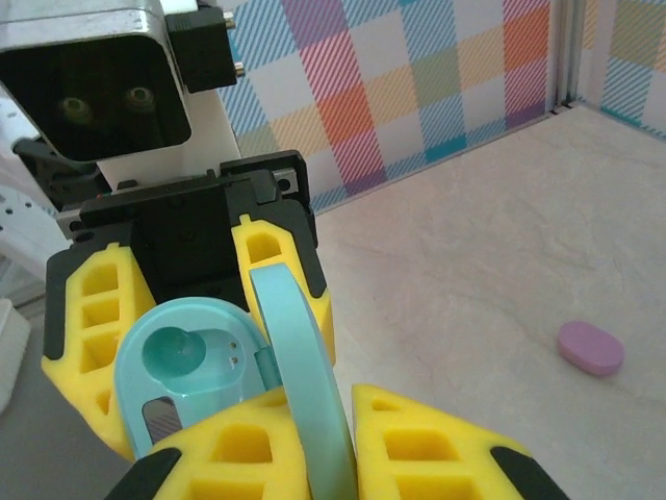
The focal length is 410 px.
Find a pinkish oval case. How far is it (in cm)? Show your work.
Position in the image: (591, 348)
Opposite edges: (579, 370), (599, 328)
Apparent size = sqrt((599 - 579)^2 + (370 - 328)^2) = 47 px
Real size: about 4.8 cm
Depth = focal length * real size / apparent size = 410 * 4.8 / 47 = 41.9 cm
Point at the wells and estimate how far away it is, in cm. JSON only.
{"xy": [185, 356], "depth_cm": 10.6}
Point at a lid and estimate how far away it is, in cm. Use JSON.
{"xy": [302, 385], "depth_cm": 6.9}
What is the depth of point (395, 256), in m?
0.60
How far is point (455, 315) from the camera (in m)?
0.50
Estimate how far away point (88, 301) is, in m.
0.12
